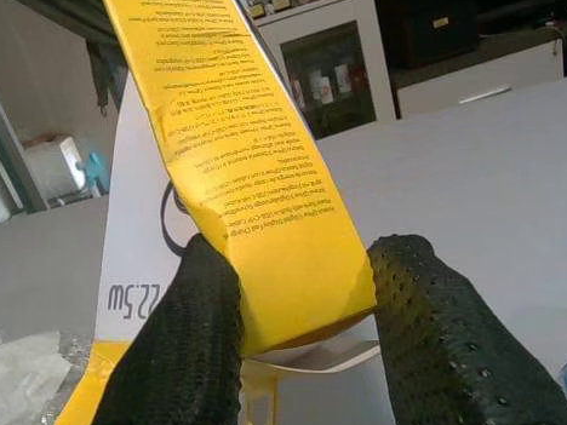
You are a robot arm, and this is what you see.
(1) What depth would a depth sensor at the camera report for the surface at (x=166, y=87) (centimeters)? Tell me briefly.
Solution: About 12.2 cm from the camera.
(2) What depth would a depth sensor at the camera report for the surface at (x=193, y=398) (centimeters)? Tell me briefly.
Solution: About 6.0 cm from the camera.
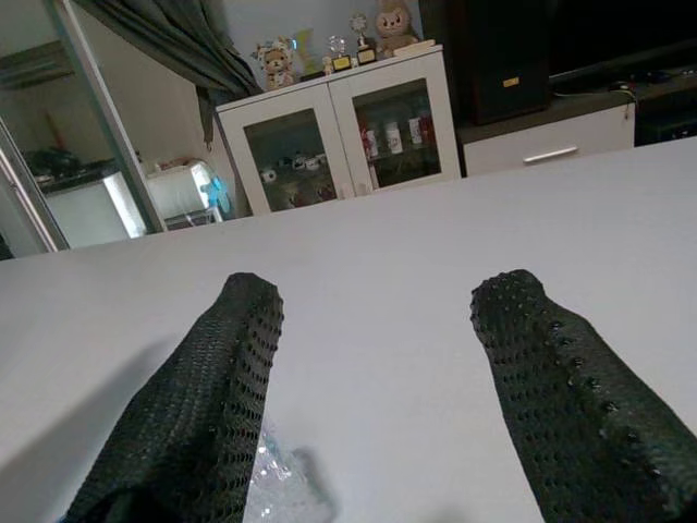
(3) What depth would a depth sensor at the camera report for the surface at (x=135, y=40) (centimeters)? Tell me briefly.
Solution: About 134.0 cm from the camera.
(4) What depth would a depth sensor at the camera report for the surface at (x=144, y=36) (centimeters)? Tell me briefly.
Solution: About 134.9 cm from the camera.
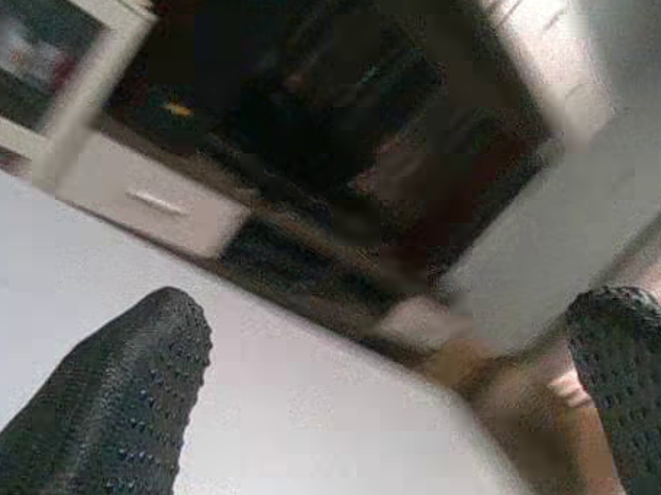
(5) What depth would a depth sensor at the camera report for the surface at (x=84, y=427) (centimeters)? Tell me briefly.
Solution: About 6.2 cm from the camera.
(6) What depth would a depth sensor at the camera report for the surface at (x=44, y=49) (centimeters)? Tell me briefly.
Solution: About 111.8 cm from the camera.
